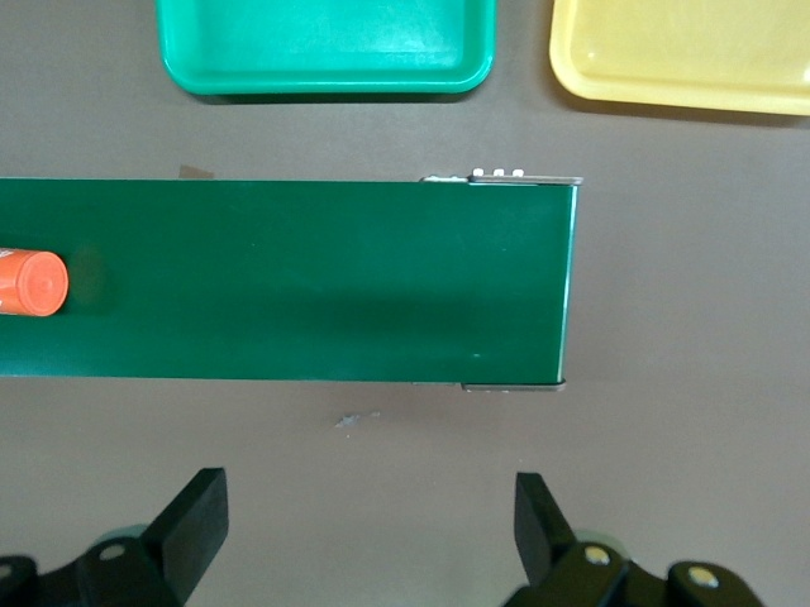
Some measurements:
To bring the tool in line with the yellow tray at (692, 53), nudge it right.
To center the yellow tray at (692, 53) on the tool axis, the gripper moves 0.240 metres to the right and 0.233 metres up.
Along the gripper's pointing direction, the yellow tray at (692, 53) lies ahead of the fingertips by 0.249 metres.
